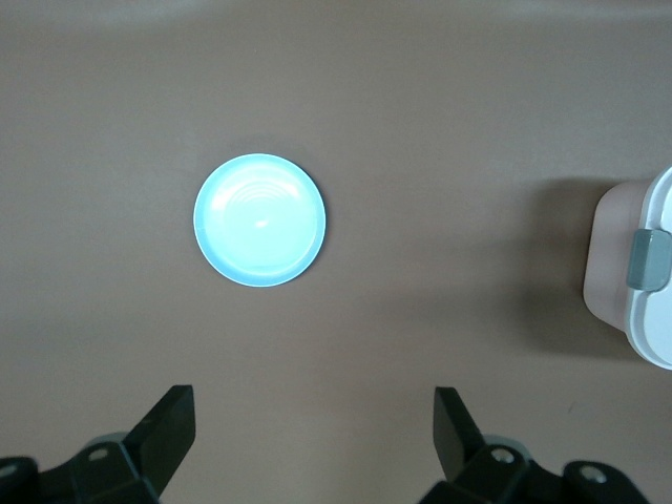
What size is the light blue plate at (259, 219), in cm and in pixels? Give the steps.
Physical size ≈ 18.4 cm
Opposite edges: (259, 154), (259, 286)
Size in the image = 286 - 154 = 132 px
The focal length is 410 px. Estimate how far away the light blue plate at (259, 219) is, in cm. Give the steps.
Depth = focal length · physical size / size in the image = 410 · 18.4 / 132 = 57.2 cm
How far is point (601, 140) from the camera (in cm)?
56.0
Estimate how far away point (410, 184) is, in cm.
57.4
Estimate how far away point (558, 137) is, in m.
0.56
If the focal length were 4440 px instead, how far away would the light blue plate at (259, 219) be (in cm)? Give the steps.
Depth = focal length · physical size / size in the image = 4440 · 18.4 / 132 = 618.9 cm
